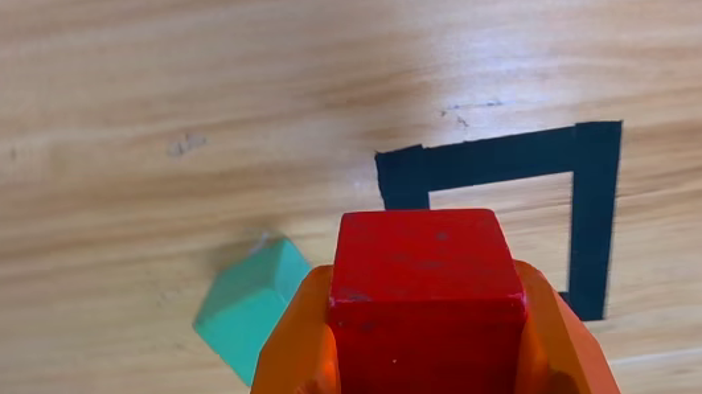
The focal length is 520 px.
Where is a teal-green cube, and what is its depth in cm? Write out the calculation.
Pixel: (249, 295)
Opposite edges: (220, 356), (280, 240)
Apparent size = sqrt((280 - 220)^2 + (356 - 240)^2) = 131 px
Real size: about 5.5 cm
Distance from the camera = focal length * real size / apparent size = 520 * 5.5 / 131 = 21.8 cm
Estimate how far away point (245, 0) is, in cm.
18.7
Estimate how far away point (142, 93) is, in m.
0.20
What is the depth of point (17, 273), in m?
0.24
